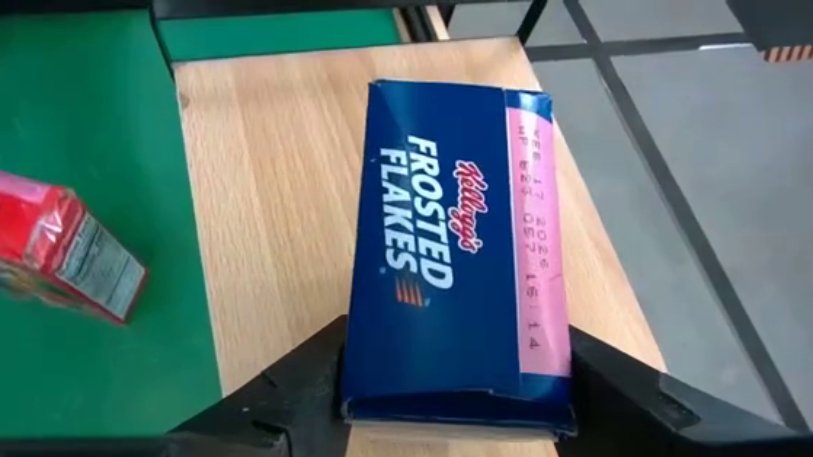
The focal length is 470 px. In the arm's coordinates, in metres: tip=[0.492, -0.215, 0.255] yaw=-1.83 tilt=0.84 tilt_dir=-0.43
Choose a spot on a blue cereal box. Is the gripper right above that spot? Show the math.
Blue cereal box: pixel (457, 249)
Spot straight below the gripper: (456, 339)
Offset right in the picture ~ -0.007 m
Offset up in the picture ~ 0.007 m
Picture right, in the arm's axes = (cos(yaw), sin(yaw)) = (cos(-1.83), sin(-1.83)) = (-0.256, -0.967)
Picture up, in the arm's axes = (-sin(yaw), cos(yaw)) = (0.967, -0.256)
Move = offset right * picture right + offset up * picture up = -0.007 * (-0.256, -0.967) + 0.007 * (0.967, -0.256) = (0.009, 0.005) m
New position = tip + move = (0.492, -0.215) + (0.009, 0.005) = (0.501, -0.210) m
Length of the move = sqrt(0.009**2 + 0.005**2) = 0.010 m
Lined up (within 0.02 m)? 0.010 < 0.02, so yes
